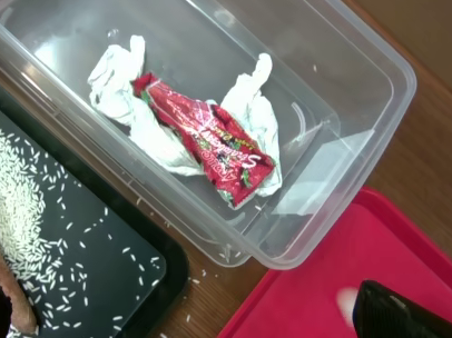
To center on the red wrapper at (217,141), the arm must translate right.
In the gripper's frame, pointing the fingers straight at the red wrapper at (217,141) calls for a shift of 3.0 centimetres to the right and 3.6 centimetres down.
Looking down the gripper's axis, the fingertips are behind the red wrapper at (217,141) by 21.0 centimetres.
